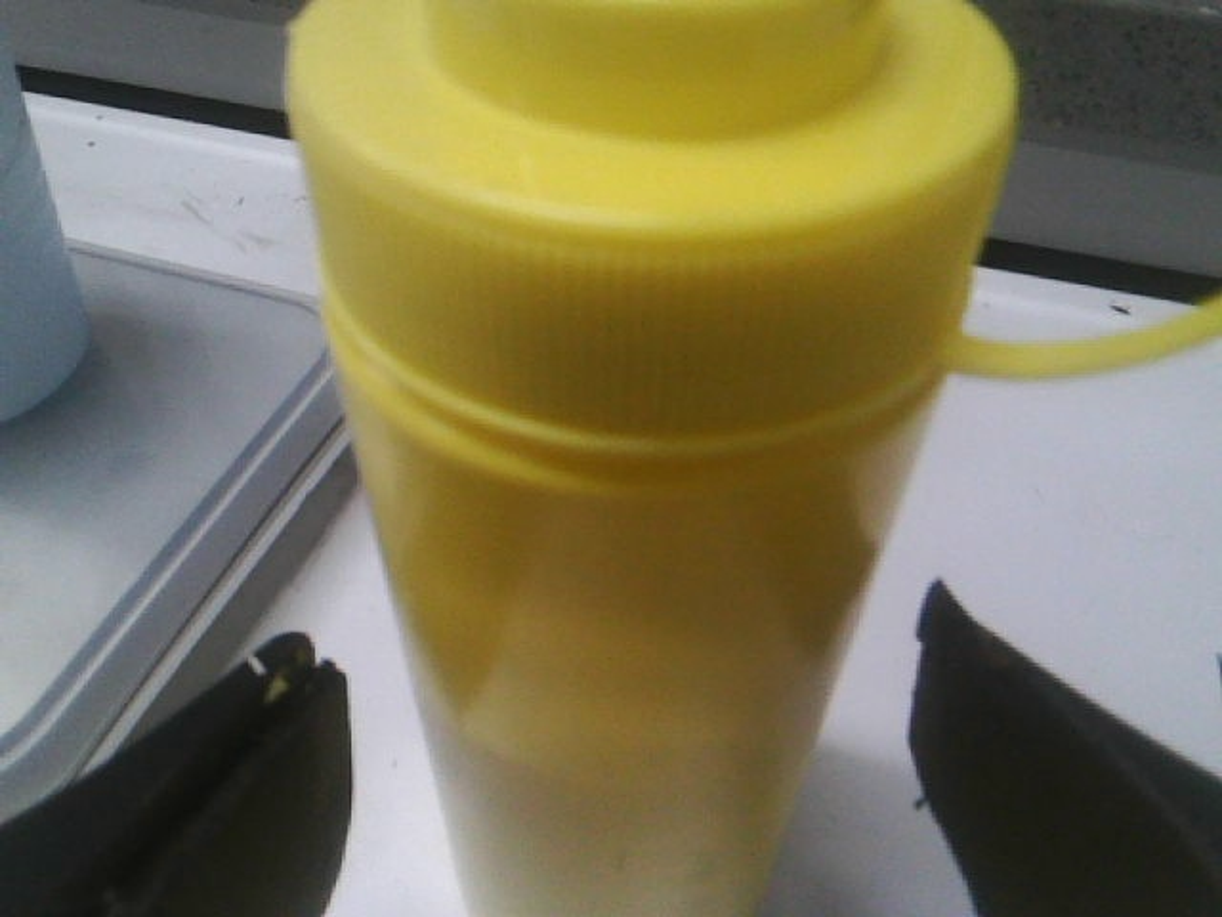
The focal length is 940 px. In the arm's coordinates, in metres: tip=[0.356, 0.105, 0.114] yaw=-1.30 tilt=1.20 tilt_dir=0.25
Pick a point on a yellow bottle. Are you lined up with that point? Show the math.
Yellow bottle: pixel (652, 243)
Going straight down, the gripper lands at: (629, 694)
Gap right in the image ~ 0.001 m
Gap up in the image ~ -0.004 m
Image right, in the arm's axes = (cos(yaw), sin(yaw)) = (cos(-1.30), sin(-1.30)) = (0.267, -0.964)
Image up, in the arm's axes = (-sin(yaw), cos(yaw)) = (0.964, 0.267)
Move = gap right * image right + gap up * image up = 0.001 * (0.267, -0.964) + (-0.004) * (0.964, 0.267) = (-0.004, -0.002) m
Target = tip + move = (0.356, 0.105) + (-0.004, -0.002) = (0.352, 0.103) m
Length of the move = sqrt((-0.004)**2 + (-0.002)**2) = 0.004 m
Lined up (within 0.02 m)? 0.004 < 0.02, so yes
